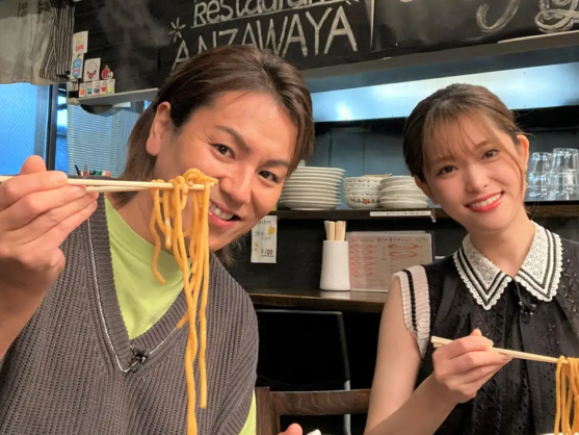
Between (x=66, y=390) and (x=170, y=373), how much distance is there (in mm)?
165

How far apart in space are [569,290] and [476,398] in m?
0.31

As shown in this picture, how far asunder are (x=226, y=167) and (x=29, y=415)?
1.48ft

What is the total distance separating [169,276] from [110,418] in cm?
25

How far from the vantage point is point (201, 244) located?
3.39ft

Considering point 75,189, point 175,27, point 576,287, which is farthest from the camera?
point 175,27

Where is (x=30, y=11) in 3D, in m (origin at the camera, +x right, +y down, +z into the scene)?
(-1.60, -1.27, 4.68)

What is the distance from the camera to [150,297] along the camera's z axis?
1.21 m

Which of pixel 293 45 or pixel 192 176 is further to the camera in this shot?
pixel 293 45

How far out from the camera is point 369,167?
13.6 feet

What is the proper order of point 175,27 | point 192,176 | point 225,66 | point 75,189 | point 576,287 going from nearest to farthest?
1. point 75,189
2. point 192,176
3. point 225,66
4. point 576,287
5. point 175,27

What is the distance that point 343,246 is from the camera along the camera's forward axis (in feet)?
11.4

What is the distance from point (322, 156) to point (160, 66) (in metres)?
1.02

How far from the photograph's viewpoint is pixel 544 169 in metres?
3.28

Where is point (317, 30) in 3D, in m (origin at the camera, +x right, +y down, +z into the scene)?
(0.13, -0.85, 3.47)

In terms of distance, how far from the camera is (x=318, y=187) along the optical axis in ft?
11.9

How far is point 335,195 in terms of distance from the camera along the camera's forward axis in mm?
3670

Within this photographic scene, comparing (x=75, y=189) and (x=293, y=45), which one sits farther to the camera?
(x=293, y=45)

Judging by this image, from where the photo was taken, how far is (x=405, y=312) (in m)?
1.68

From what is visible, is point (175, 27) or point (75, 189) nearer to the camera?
point (75, 189)

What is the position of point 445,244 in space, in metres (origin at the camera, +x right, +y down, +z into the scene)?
(0.67, 0.11, 3.32)

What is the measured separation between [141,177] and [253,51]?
31cm

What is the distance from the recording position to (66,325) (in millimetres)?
1102
